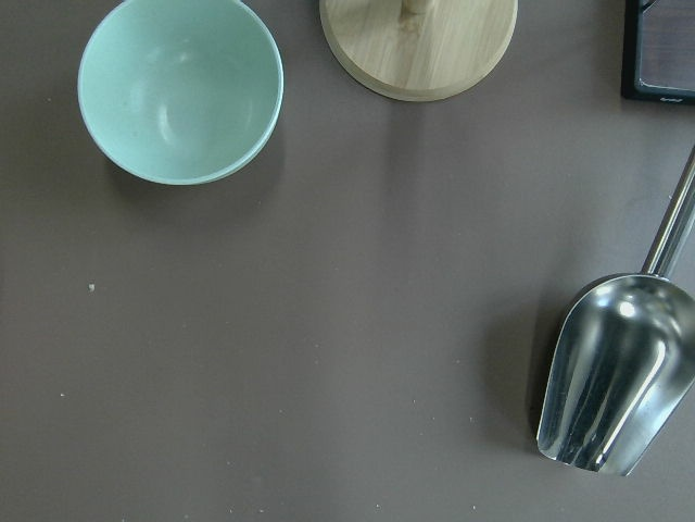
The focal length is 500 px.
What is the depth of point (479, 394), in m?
0.374
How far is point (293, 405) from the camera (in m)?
0.373
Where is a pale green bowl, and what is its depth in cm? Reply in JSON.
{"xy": [178, 87], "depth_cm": 37.3}
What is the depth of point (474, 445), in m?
0.371
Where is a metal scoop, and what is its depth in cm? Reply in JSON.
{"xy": [613, 381], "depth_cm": 34.2}
